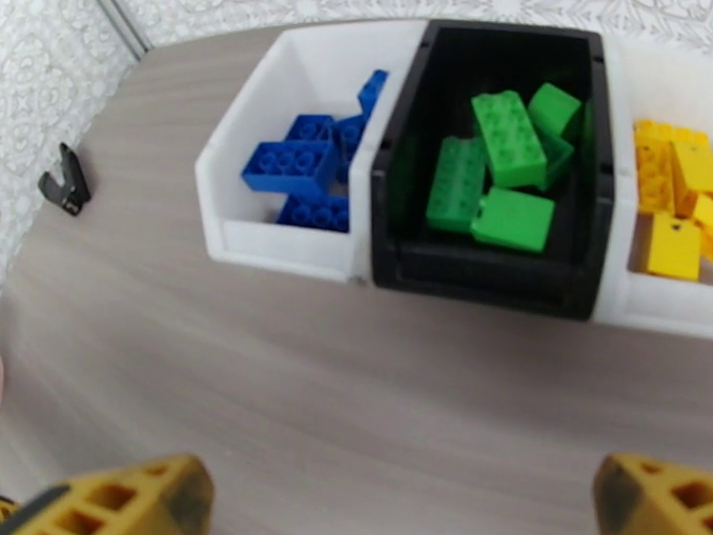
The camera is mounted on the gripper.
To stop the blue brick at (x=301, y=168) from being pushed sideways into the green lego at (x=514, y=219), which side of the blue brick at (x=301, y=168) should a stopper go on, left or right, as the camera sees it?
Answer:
right
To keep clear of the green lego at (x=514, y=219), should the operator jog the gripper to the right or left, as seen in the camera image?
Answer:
left
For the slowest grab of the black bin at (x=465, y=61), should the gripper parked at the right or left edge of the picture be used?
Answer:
left
